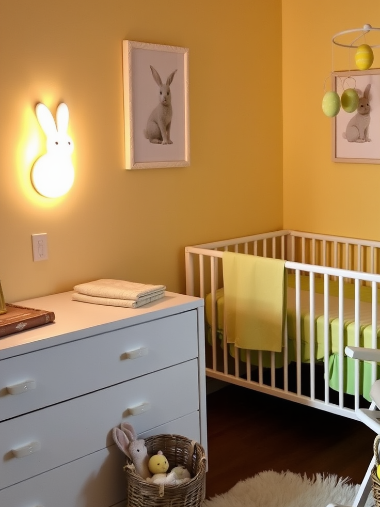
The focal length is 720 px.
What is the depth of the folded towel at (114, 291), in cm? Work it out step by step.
Edges: (75, 285), (159, 292)
True size ≈ 29.1 cm
Size in the image = √((159 - 75)² + (292 - 285)²) = 84 px
Distance = focal length · true size / size in the image = 720 · 29.1 / 84 = 249.4 cm
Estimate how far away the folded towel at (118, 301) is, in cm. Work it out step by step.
Edges: (71, 299), (162, 298)
True size ≈ 30.9 cm
Size in the image = √((162 - 71)² + (299 - 298)²) = 91 px
Distance = focal length · true size / size in the image = 720 · 30.9 / 91 = 244.5 cm
